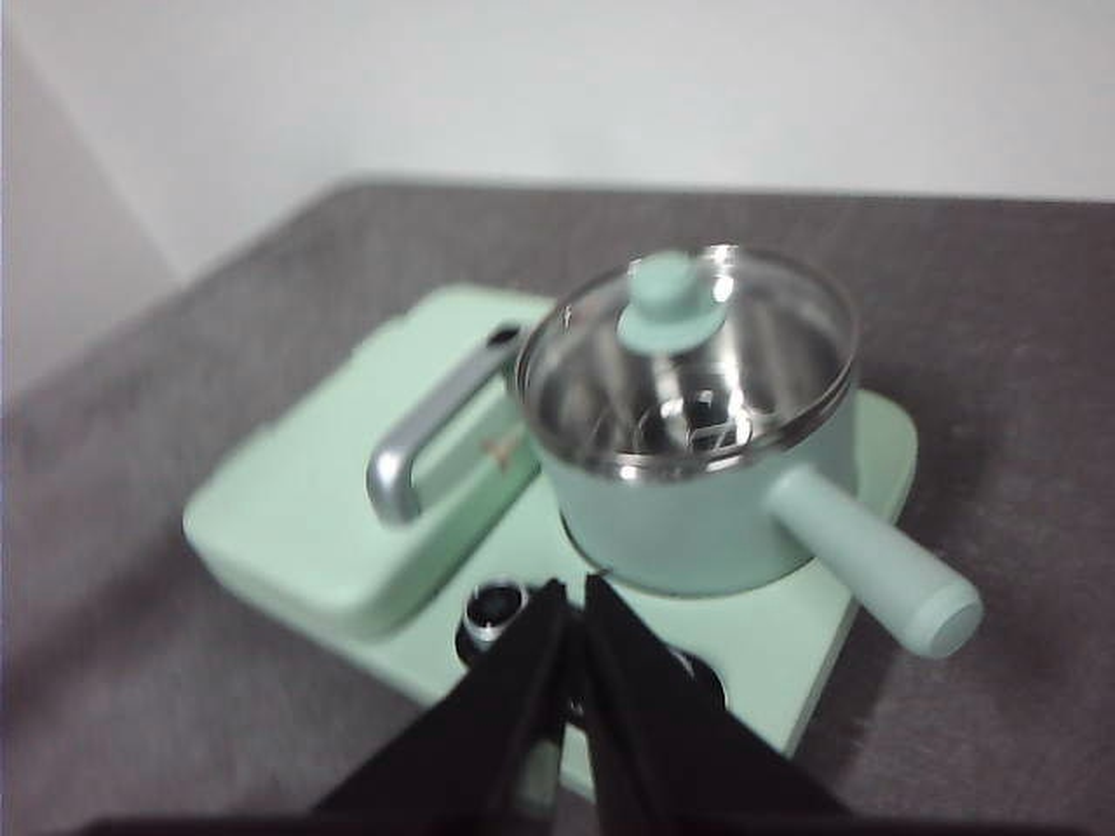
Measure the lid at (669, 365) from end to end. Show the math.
Physical span: about 15.5 cm
Edges: (522, 402), (854, 319)
Span in pixels = sqrt((854 - 522)^2 + (402 - 319)^2) = 342 px
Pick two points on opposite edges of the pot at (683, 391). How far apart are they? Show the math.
Physical span: about 17.7 cm
Edges: (663, 593), (744, 247)
Span in pixels = sqrt((744 - 663)^2 + (593 - 247)^2) = 355 px
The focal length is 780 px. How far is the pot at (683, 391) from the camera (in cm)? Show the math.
Depth = focal length * physical span / span in pixels = 780 * 17.7 / 355 = 38.9 cm
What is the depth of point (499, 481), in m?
0.43
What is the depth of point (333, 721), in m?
0.42
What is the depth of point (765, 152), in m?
0.73
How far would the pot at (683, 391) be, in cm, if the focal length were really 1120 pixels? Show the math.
Depth = focal length * physical span / span in pixels = 1120 * 17.7 / 355 = 55.8 cm
